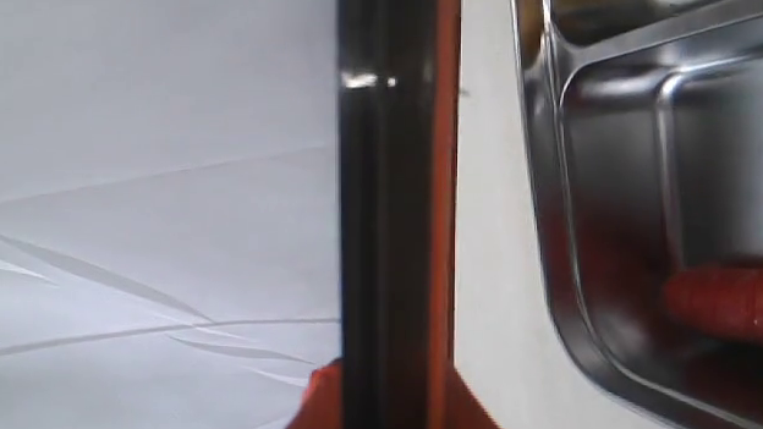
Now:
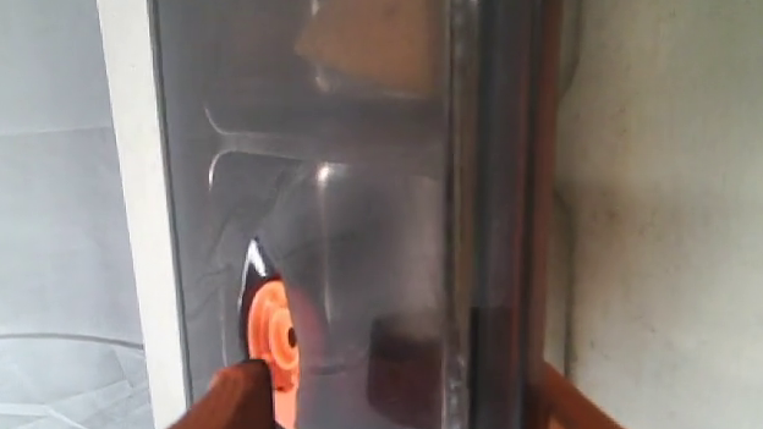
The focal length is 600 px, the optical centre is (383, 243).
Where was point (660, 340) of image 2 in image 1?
out of view
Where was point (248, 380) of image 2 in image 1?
on the gripper
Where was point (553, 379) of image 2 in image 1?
on the gripper
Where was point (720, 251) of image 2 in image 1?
out of view
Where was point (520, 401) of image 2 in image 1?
on the gripper
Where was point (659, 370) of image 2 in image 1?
out of view
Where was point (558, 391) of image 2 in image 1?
on the gripper
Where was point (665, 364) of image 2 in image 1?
out of view
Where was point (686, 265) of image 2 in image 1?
out of view
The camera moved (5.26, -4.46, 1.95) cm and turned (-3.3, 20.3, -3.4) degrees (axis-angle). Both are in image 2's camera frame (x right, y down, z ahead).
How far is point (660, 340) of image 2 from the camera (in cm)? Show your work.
Same point in image 1: out of view, so can't triangulate
Depth by eye ~ 15.6 cm
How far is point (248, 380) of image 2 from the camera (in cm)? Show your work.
Same point in image 1: it moves with the camera, so can't triangulate
Depth by eye ~ 10.4 cm
